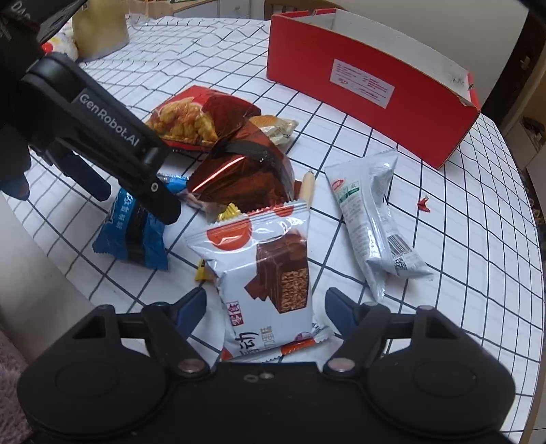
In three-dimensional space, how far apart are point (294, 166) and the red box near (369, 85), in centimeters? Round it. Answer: 14 cm
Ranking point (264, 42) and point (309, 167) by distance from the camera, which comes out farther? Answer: Point (264, 42)
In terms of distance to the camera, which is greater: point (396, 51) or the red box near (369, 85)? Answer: Point (396, 51)
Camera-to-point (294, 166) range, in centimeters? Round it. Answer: 25 cm
